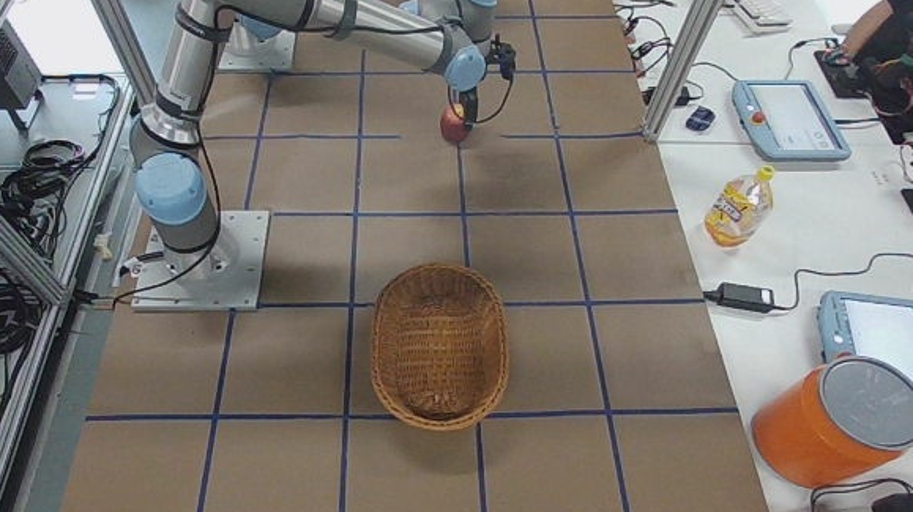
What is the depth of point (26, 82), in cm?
226.8
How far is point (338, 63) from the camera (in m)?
1.557
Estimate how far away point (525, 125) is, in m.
1.441
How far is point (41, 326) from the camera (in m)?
1.919
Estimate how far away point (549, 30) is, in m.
1.623
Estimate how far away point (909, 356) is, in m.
1.169
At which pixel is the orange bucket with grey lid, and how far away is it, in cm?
(833, 422), 91.9 cm
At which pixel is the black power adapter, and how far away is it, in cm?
(752, 298), 125.4 cm
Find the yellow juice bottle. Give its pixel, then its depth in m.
(745, 202), 1.248 m
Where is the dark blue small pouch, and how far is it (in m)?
(699, 122), 1.519 m
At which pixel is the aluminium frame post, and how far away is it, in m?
(702, 21), 1.138 m
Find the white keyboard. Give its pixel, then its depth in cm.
(760, 19), 170.9 cm
